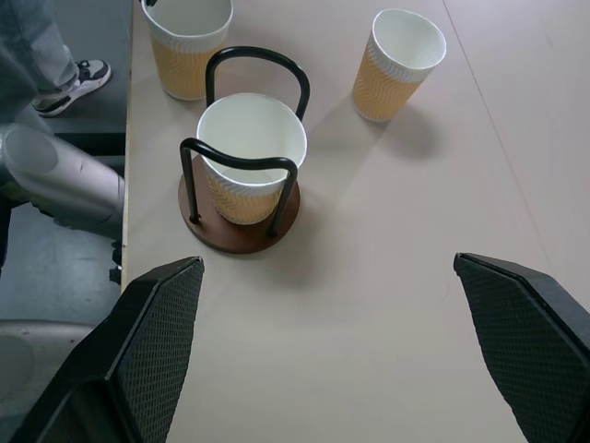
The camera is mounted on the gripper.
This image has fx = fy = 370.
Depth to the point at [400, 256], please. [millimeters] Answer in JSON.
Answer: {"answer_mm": 334}
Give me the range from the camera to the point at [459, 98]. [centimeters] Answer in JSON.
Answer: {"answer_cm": 42}
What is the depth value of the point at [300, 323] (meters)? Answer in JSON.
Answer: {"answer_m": 0.30}
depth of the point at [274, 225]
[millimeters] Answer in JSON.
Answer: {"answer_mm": 289}
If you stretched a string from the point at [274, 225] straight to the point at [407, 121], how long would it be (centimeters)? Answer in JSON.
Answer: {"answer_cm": 21}
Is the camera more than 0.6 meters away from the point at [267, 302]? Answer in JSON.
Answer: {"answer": false}
